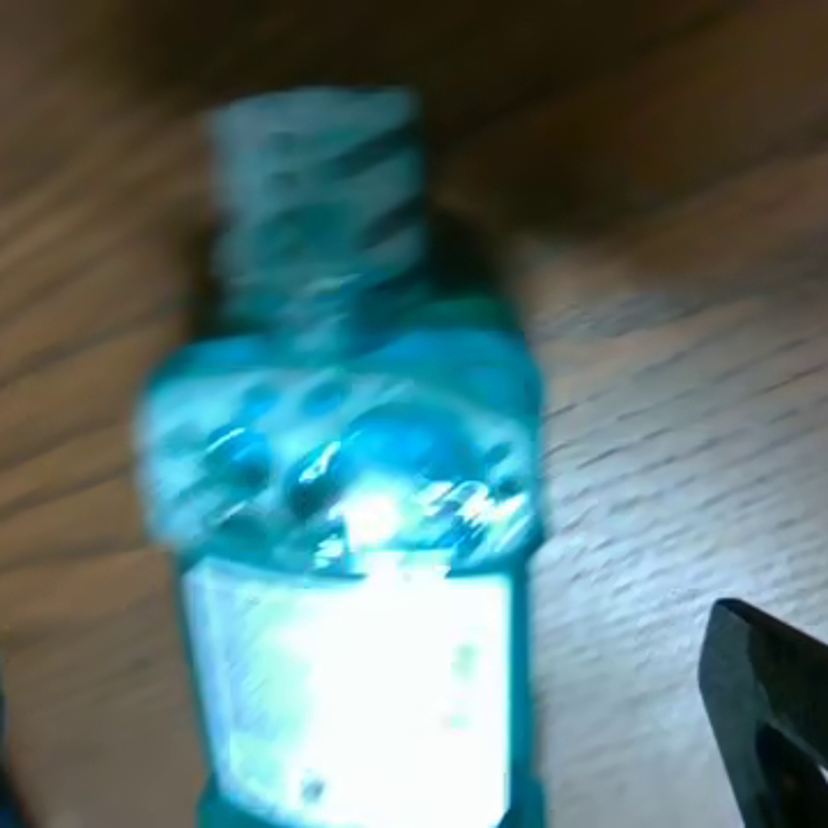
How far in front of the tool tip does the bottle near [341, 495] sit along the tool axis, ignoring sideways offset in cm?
2
